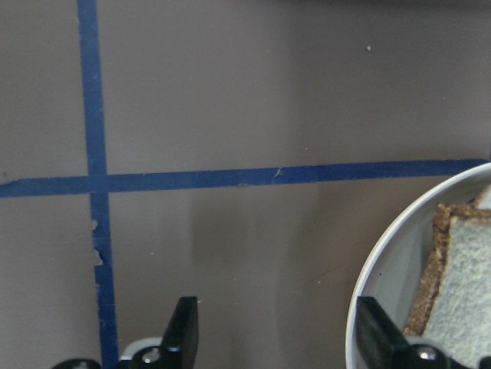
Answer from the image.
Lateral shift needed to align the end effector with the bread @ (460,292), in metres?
Roughly 0.099 m to the right for the bread @ (460,292).
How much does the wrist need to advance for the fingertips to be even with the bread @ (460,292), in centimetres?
2.7 cm in the pointing direction.
